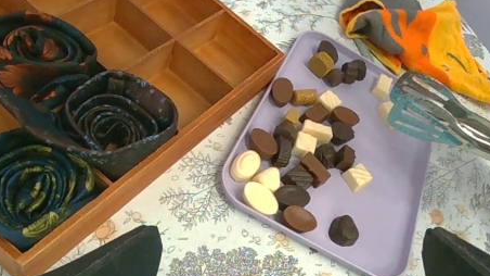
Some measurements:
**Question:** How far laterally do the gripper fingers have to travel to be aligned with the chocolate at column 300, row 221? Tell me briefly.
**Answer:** 0.004 meters to the right or so.

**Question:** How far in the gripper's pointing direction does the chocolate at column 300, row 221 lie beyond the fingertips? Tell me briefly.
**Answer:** Still 0.180 meters.

